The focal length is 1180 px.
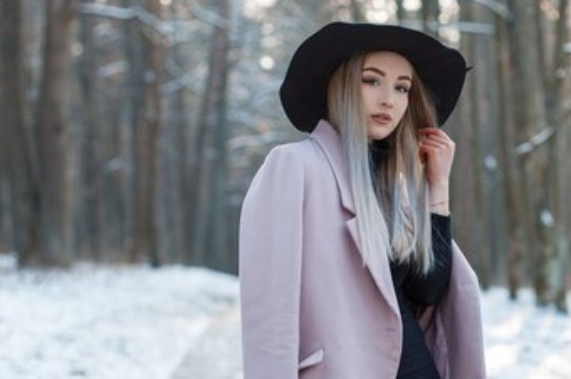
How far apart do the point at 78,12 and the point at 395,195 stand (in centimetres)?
2129

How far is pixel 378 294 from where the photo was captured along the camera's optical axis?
332 centimetres

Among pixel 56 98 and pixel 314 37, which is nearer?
pixel 314 37

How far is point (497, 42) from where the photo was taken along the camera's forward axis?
2361 centimetres

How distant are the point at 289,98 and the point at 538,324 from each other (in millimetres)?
16899

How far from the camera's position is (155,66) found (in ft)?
110

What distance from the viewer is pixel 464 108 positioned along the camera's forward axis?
31.5 meters

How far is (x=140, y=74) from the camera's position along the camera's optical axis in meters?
35.8

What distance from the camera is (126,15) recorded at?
2497cm

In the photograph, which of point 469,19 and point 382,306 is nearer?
point 382,306

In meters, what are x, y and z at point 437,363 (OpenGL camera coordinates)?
(0.47, -0.54, -3.63)

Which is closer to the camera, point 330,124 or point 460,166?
point 330,124

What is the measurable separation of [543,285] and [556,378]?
8.12 meters

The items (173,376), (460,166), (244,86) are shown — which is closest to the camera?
(173,376)

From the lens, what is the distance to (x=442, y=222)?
3.59 meters

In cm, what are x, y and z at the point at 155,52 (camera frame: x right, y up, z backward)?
(-360, 380, -3321)

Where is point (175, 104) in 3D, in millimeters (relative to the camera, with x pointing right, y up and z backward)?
(-4157, 3214, -45275)

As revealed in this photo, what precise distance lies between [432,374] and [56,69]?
2155 cm

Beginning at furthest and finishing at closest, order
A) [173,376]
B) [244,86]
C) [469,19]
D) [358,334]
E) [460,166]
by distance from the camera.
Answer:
[244,86]
[460,166]
[469,19]
[173,376]
[358,334]

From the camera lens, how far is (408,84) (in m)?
3.63

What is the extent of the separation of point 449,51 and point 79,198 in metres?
45.5

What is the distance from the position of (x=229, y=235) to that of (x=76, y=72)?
1784cm

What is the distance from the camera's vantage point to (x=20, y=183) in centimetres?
2444
